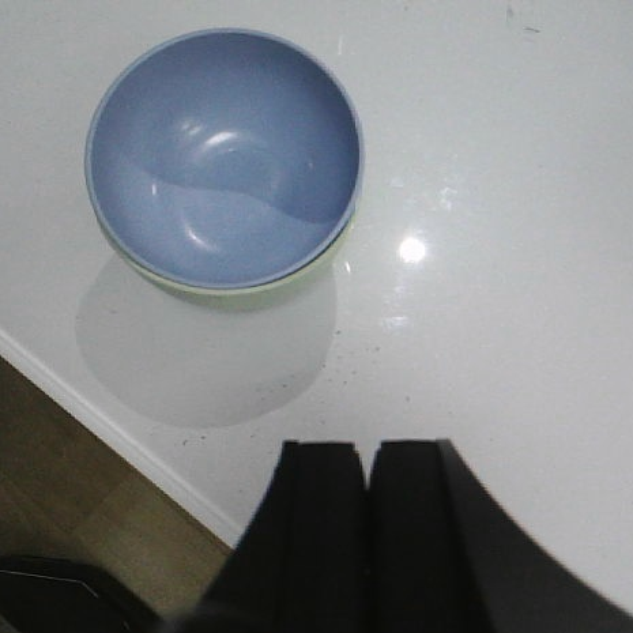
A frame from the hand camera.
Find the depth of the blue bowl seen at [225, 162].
0.379 m
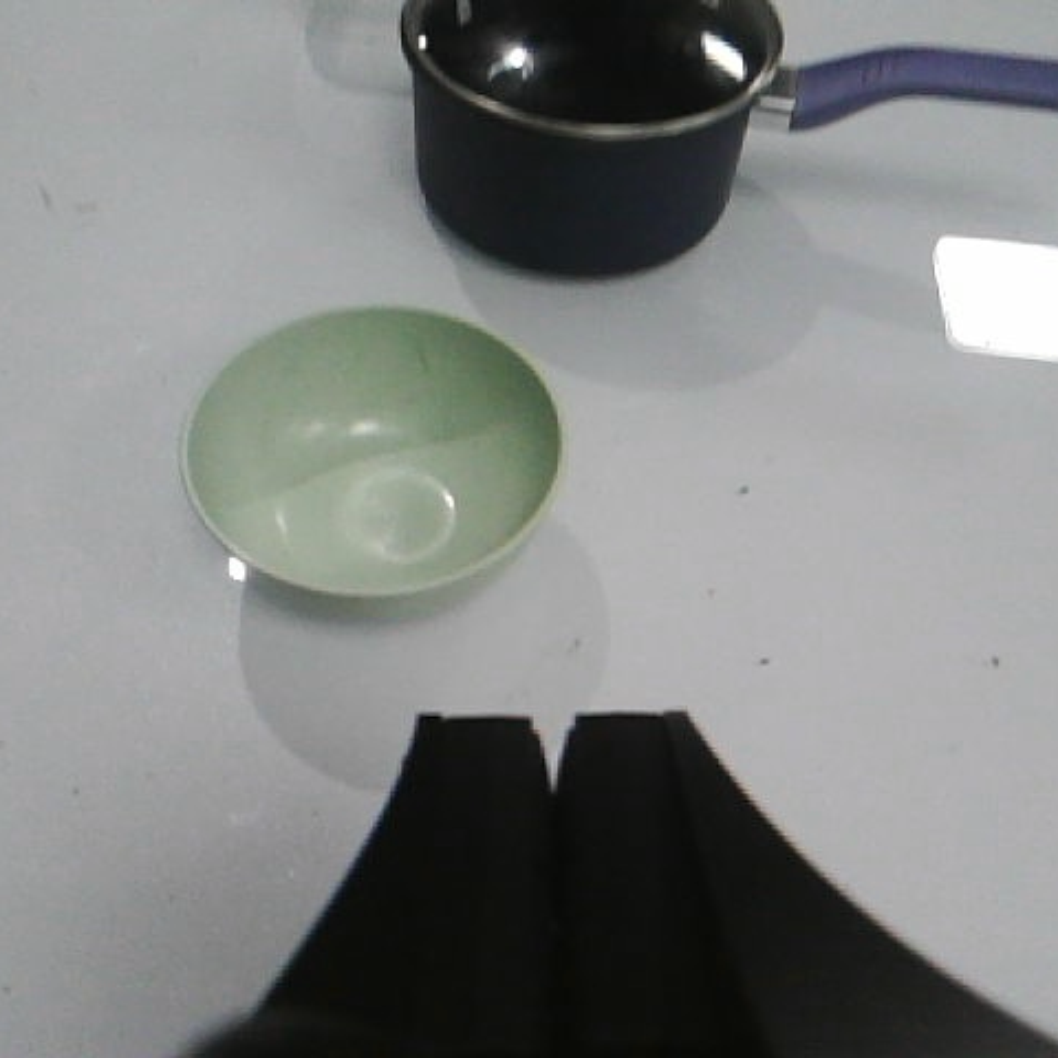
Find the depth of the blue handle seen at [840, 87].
0.496 m
